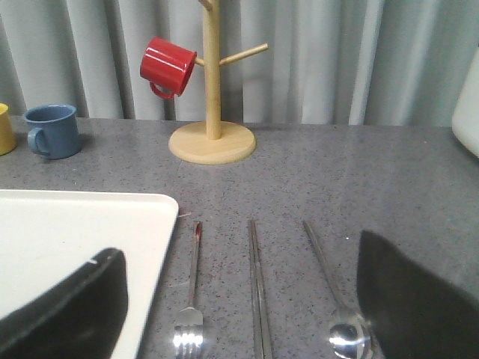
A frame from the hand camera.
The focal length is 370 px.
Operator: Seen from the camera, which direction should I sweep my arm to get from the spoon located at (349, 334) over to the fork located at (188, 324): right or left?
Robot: Left
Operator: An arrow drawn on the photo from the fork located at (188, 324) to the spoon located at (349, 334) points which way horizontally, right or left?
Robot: Right
